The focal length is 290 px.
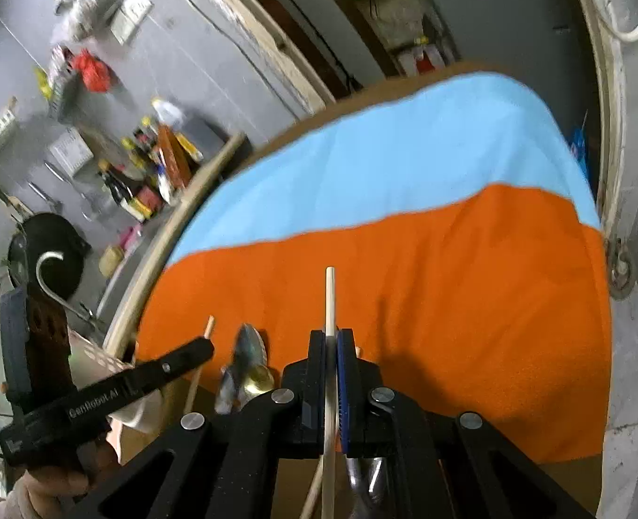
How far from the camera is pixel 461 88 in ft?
0.688

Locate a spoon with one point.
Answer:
(250, 357)

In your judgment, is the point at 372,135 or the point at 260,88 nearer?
the point at 372,135

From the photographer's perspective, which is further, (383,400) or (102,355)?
(102,355)

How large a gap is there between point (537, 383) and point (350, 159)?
233 mm

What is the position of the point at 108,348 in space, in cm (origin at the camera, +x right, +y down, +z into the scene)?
(-43.5, 17.9, 45.6)

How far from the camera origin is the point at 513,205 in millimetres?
142

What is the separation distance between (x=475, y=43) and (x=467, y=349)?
93.7 centimetres

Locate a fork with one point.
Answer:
(365, 512)

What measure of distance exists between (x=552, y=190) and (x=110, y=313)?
1024mm

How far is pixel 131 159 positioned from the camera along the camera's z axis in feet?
2.505

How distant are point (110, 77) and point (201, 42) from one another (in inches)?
14.67

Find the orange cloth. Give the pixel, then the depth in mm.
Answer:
[440, 286], 152 mm

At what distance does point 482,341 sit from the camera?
12.2cm

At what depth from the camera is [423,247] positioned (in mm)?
171

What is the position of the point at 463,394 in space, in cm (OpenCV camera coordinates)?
(6.8, 6.4, 11.4)

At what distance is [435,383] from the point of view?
4.92 inches

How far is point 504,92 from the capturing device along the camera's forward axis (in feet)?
0.593

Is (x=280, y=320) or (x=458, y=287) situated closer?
(x=458, y=287)

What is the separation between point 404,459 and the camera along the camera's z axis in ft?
0.170
